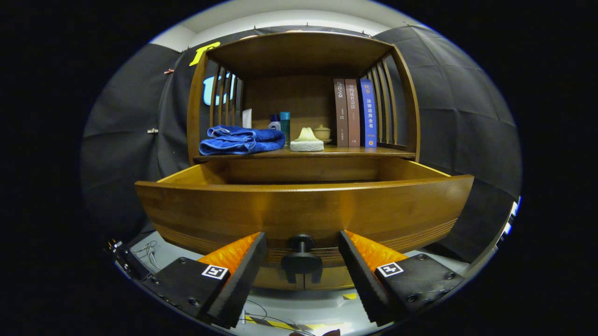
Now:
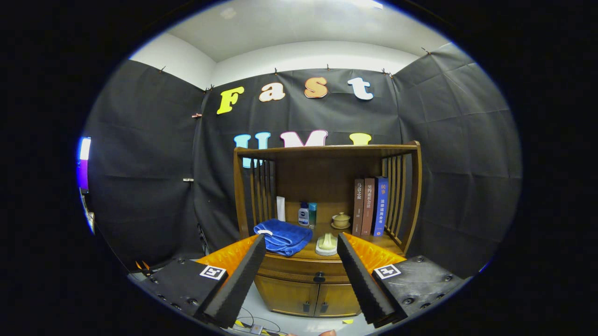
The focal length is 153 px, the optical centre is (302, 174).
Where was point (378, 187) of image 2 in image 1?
[361, 87]
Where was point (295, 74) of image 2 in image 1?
[273, 29]
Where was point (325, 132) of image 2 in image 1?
hidden
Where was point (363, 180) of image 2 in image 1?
[343, 80]
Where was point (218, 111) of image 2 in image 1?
[191, 63]
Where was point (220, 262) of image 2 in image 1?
on the gripper
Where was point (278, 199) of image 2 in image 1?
[244, 113]
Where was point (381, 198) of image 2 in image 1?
[366, 97]
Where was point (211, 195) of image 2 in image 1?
[176, 145]
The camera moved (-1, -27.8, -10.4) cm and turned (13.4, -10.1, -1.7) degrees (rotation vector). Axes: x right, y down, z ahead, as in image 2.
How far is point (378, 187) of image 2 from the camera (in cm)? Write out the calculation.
Same point in image 1: (361, 87)
Lens distortion: too large to triangulate
Estimated depth ≈ 51.6 cm
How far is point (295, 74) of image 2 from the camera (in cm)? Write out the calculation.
Same point in image 1: (273, 29)
Lens distortion: too large to triangulate
Estimated depth ≈ 117.5 cm
